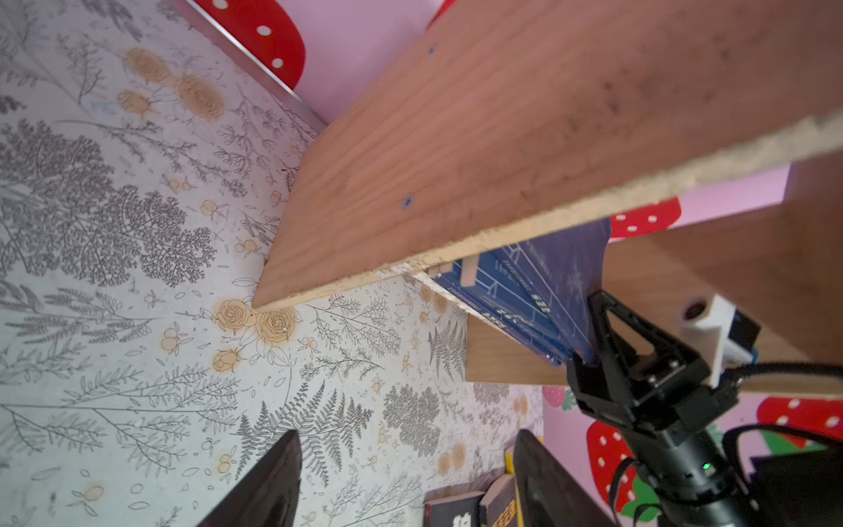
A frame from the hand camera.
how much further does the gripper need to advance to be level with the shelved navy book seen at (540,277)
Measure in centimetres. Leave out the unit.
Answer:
8.9
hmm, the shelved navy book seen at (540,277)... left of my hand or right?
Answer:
right
